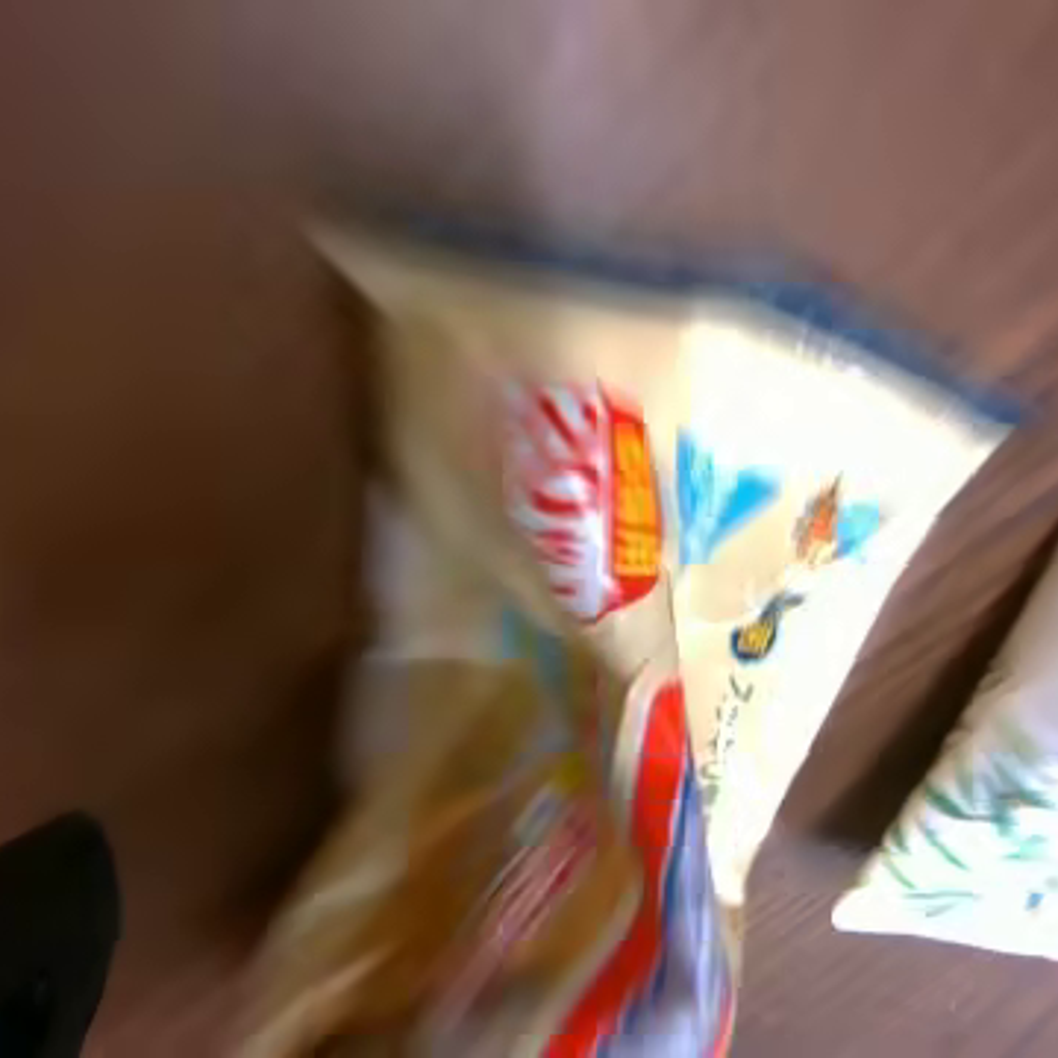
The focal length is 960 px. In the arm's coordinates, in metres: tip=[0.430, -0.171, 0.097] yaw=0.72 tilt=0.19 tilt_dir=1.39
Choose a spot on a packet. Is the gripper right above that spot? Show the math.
Packet: pixel (627, 592)
Where the gripper would land: (538, 618)
Offset right in the picture ≈ 0.014 m
Offset up in the picture ≈ 0.005 m
Picture right, in the arm's axes = (cos(yaw), sin(yaw)) = (cos(0.72), sin(0.72)) = (0.752, 0.659)
Picture up, in the arm's axes = (-sin(yaw), cos(yaw)) = (-0.659, 0.752)
Move = offset right × picture right + offset up × picture up = 0.014 × (0.752, 0.659) + 0.005 × (-0.659, 0.752) = (0.007, 0.013) m
New position = tip + move = (0.430, -0.171) + (0.007, 0.013) = (0.437, -0.158) m
Distance to move = √(0.007² + 0.013²) = 0.015 m
Lined up (within 0.02 m)? 0.015 < 0.02, so yes
